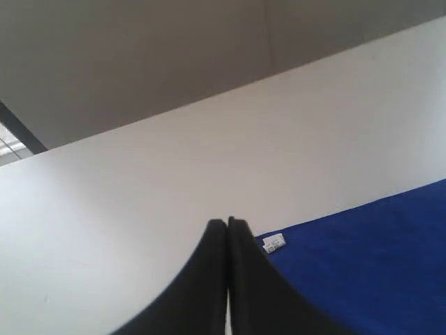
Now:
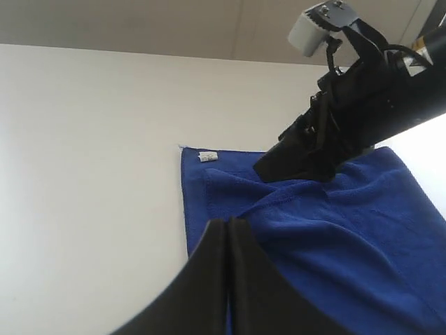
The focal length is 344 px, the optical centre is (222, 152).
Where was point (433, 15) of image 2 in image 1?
out of view
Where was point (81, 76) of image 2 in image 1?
[136, 162]
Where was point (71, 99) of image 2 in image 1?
[136, 197]
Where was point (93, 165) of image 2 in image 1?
hidden
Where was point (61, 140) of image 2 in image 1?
[142, 257]
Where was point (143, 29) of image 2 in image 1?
[175, 69]
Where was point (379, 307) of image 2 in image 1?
out of view
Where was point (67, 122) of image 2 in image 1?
[141, 231]
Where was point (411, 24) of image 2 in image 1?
out of view
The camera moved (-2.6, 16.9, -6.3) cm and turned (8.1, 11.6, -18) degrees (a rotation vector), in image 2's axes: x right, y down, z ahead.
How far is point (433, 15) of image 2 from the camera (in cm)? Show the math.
In image 1: out of view, so can't triangulate
Estimated depth: about 95.5 cm
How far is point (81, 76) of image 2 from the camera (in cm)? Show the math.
In image 1: (136, 162)
Lens distortion: small
Without the rotation = (136, 162) rotated by (-8.1, -11.6, 18) degrees = (50, 172)
Parallax in y = 172 - 76 = 96 px
Pixels from centre = 172 - 152 = 20 px
Depth = (focal length * move down - pixels from centre * move ahead) / parallax = (344 * 16.9 - 20 * (-6.3)) / 96 = (5813.6 - (-126)) / 96 = 5939.6 / 96 = 61.9 cm
